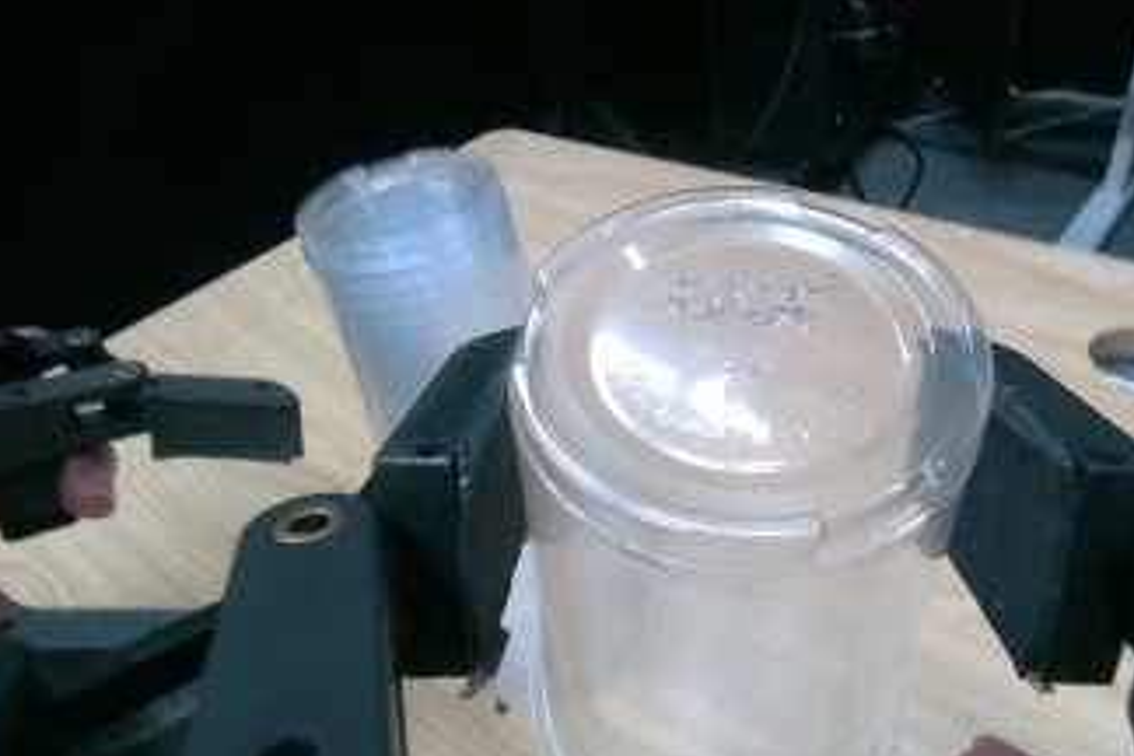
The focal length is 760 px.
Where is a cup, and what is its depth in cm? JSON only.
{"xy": [754, 372], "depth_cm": 8.0}
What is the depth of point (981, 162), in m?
1.798
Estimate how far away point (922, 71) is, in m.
2.046
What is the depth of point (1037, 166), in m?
1.756
